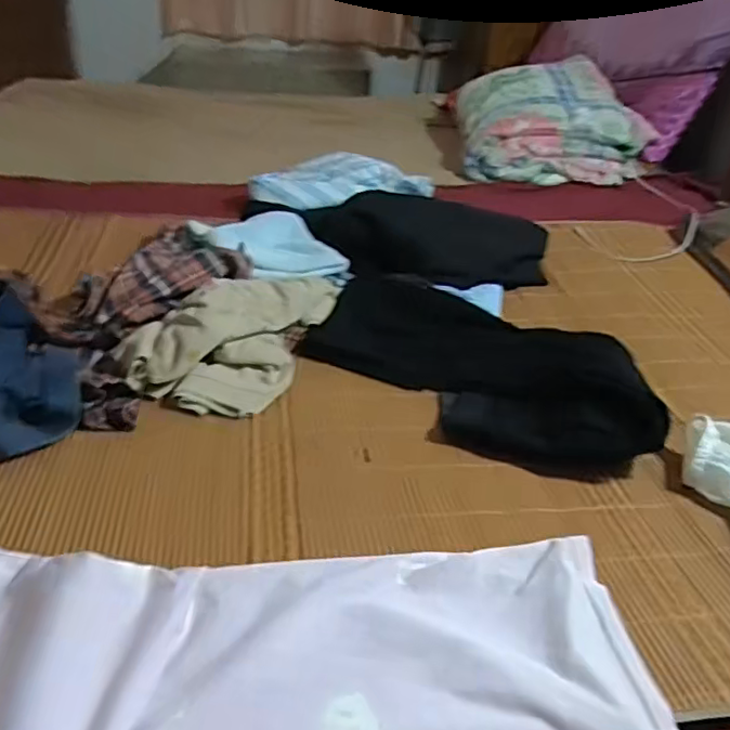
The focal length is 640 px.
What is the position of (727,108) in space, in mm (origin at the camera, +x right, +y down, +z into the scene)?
(877, -620, 1547)

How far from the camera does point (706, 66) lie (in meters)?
1.559

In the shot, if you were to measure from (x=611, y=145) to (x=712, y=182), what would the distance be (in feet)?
1.006

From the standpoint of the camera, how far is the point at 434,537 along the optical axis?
0.612m

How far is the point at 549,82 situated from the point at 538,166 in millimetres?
282

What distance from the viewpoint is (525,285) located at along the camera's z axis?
109.2 centimetres

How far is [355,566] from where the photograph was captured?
1.787 ft

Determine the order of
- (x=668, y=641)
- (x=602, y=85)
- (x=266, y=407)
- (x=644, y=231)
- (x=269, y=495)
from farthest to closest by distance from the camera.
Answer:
(x=602, y=85)
(x=644, y=231)
(x=266, y=407)
(x=269, y=495)
(x=668, y=641)

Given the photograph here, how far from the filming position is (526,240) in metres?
1.140

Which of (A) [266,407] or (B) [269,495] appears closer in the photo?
(B) [269,495]

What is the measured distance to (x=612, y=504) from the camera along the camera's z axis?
0.671 metres

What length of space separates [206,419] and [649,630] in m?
0.484

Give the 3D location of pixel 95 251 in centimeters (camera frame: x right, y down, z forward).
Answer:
(-44.0, -18.5, 104.4)

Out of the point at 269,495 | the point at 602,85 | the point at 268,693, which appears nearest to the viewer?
the point at 268,693

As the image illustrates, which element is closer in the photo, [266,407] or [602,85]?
[266,407]

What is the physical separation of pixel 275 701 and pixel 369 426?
346 millimetres

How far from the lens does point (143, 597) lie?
49.4cm

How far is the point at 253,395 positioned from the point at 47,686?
38.6 cm

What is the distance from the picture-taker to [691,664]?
0.515 m

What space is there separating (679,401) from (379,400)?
395mm

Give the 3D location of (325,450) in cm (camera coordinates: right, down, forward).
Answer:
(-4.3, 9.3, 69.8)

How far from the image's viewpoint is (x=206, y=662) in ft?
1.516
